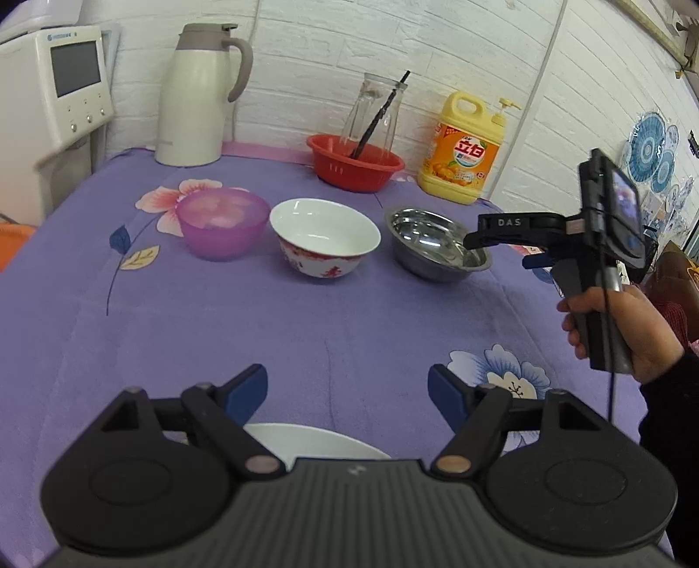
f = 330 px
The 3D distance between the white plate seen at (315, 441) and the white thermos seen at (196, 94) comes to 0.528 m.
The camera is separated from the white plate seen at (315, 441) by 0.157 m.
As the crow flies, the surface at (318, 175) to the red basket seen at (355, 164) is 0.097 m.
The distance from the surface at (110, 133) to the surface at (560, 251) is 0.824 m.
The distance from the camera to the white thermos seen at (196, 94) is 0.408 m.
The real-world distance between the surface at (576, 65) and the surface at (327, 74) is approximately 0.689 m.
